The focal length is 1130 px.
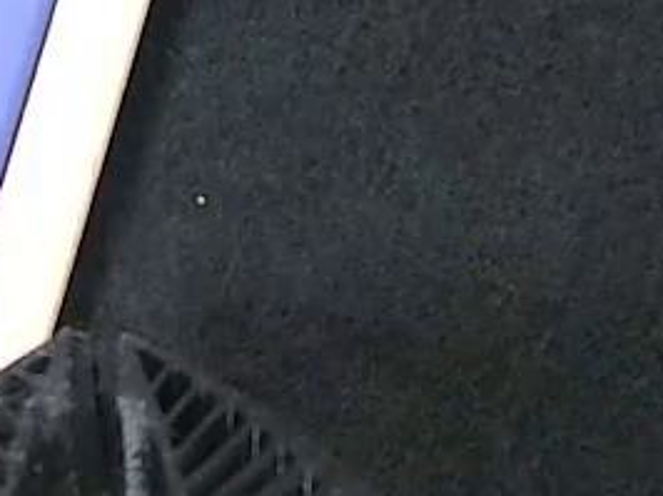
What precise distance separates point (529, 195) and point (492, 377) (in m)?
0.024

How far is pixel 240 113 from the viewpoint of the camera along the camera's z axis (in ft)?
0.479

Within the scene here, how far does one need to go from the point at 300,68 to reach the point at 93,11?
2.8 centimetres

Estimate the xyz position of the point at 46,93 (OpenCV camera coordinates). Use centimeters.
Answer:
(-3.5, -1.9, 13.6)

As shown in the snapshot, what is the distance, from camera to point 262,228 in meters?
0.146

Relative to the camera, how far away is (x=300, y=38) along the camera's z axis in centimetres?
14.7

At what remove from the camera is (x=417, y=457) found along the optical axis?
0.150m

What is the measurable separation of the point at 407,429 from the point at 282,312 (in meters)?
0.022

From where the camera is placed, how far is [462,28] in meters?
0.152

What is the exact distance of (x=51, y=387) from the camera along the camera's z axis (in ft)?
0.380

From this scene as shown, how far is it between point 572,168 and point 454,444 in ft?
0.130

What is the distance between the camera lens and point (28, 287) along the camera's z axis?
0.136 m

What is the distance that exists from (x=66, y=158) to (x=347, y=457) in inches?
2.08

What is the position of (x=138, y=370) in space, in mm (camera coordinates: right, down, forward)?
(-21, 13, 122)

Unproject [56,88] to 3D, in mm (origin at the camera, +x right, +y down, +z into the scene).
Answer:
(-34, -20, 136)

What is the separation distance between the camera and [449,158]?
0.151 meters

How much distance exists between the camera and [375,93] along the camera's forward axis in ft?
0.490
